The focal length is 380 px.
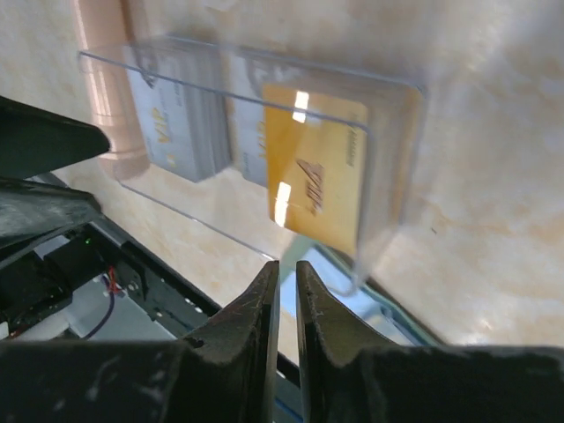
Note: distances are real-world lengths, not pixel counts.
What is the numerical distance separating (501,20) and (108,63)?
25.2 centimetres

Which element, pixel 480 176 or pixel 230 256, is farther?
pixel 230 256

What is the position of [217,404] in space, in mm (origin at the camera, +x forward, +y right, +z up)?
(50, -9, -26)

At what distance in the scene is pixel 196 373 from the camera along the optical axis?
0.041 meters

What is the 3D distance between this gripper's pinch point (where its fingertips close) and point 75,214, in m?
0.088

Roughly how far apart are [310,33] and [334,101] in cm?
5.1

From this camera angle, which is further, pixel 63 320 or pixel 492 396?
pixel 63 320

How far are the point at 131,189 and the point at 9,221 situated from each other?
0.910 feet

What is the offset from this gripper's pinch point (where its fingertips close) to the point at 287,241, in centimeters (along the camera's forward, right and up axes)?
(15.4, 0.2, -0.3)

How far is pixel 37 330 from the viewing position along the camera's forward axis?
501 millimetres

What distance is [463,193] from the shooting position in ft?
0.637

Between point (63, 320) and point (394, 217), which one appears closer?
point (394, 217)

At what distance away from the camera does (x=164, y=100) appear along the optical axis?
0.252 meters

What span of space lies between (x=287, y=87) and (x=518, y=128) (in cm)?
10.7

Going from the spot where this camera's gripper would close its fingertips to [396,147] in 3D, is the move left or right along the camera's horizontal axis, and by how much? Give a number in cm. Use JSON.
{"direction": "right", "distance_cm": 5.7}

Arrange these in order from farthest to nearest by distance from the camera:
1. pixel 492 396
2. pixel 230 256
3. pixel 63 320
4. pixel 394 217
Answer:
pixel 63 320 > pixel 230 256 > pixel 394 217 > pixel 492 396

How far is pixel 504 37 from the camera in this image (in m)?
0.151

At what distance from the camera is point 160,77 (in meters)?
0.243

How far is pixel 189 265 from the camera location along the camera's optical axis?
0.432m

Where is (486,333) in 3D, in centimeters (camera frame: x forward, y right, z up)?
(23.0, 12.8, -7.6)

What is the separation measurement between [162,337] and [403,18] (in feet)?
1.832

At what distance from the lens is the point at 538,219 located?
0.584 feet

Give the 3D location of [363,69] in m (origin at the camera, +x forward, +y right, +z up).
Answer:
(0.195, 0.042, 0.073)

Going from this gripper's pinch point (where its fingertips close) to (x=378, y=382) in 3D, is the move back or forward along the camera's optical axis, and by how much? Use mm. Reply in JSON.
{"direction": "back", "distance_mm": 115}

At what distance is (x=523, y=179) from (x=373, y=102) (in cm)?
7.9

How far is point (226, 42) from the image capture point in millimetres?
241

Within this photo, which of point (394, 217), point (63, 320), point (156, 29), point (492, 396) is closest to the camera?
point (492, 396)
